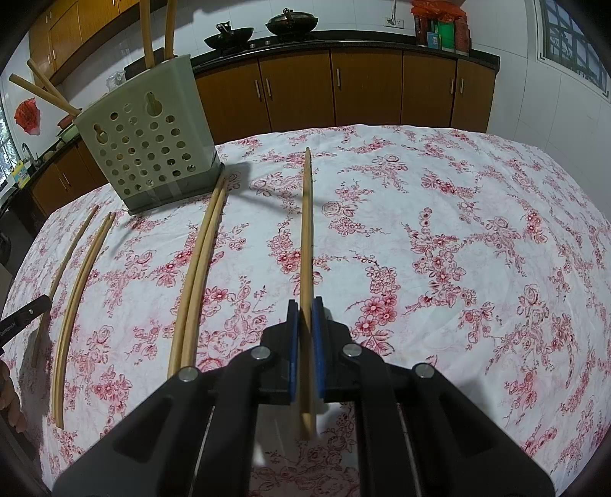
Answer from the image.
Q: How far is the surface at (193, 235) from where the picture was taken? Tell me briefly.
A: 0.19 m.
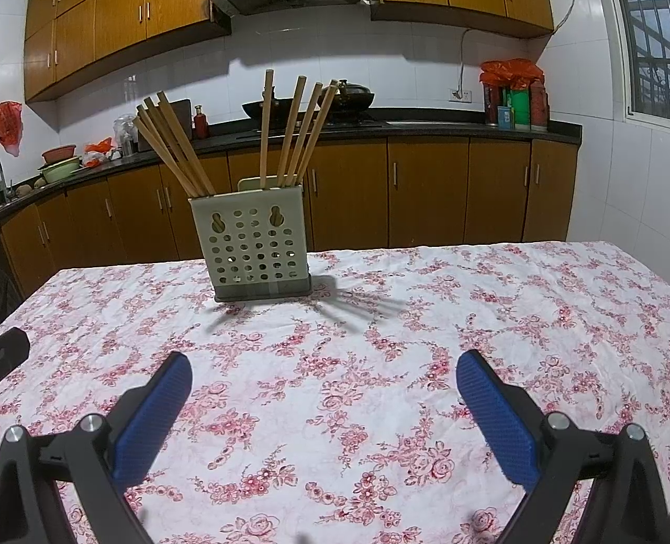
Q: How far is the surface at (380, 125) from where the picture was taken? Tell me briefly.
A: 1.54 m.
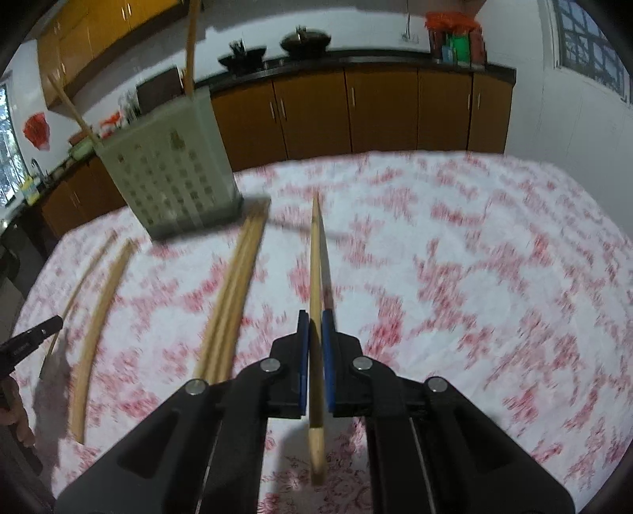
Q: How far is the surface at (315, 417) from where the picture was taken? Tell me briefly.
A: 0.10 m.
